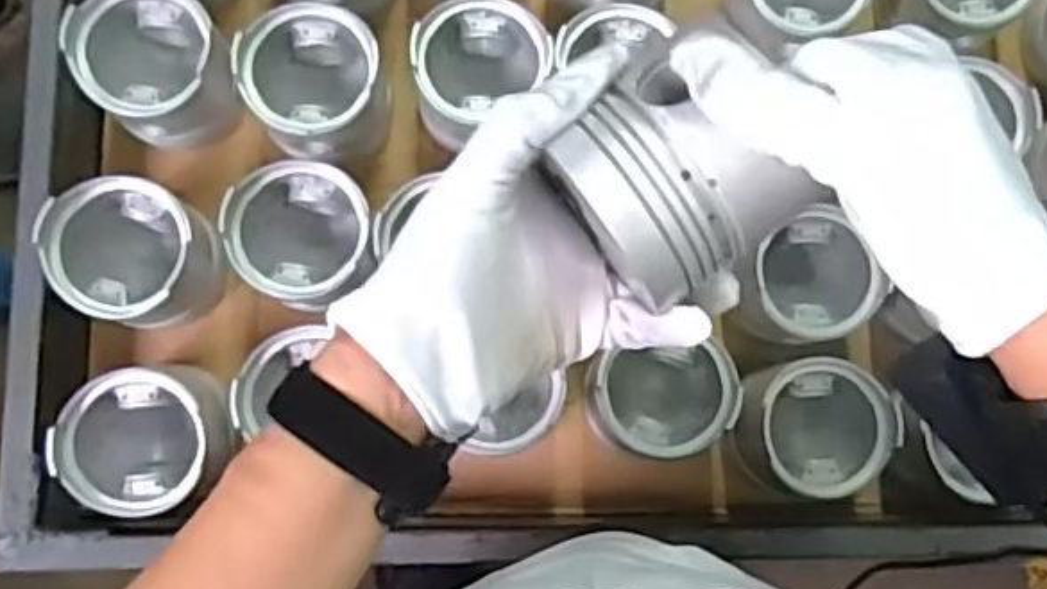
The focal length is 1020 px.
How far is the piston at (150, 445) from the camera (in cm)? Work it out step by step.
Opposite edges: (44, 444), (232, 444)
True size ≈ 11.6 cm
Size in the image = 232 − 44 = 188 px
Depth = focal length × true size ÷ size in the image = 1020 × 11.6 ÷ 188 = 62.9 cm
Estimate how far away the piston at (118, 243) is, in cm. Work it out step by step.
Opposite edges: (35, 251), (222, 251)
True size ≈ 11.7 cm
Size in the image = 222 − 35 = 187 px
Depth = focal length × true size ÷ size in the image = 1020 × 11.7 ÷ 187 = 63.8 cm
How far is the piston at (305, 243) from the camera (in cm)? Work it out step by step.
Opposite edges: (218, 232), (371, 232)
True size ≈ 9.7 cm
Size in the image = 371 − 218 = 153 px
Depth = focal length × true size ÷ size in the image = 1020 × 9.7 ÷ 153 = 64.7 cm
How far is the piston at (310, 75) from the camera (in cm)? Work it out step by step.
Opposite edges: (310, 3), (310, 159)
True size ≈ 10.2 cm
Size in the image = 159 − 3 = 156 px
Depth = focal length × true size ÷ size in the image = 1020 × 10.2 ÷ 156 = 66.7 cm
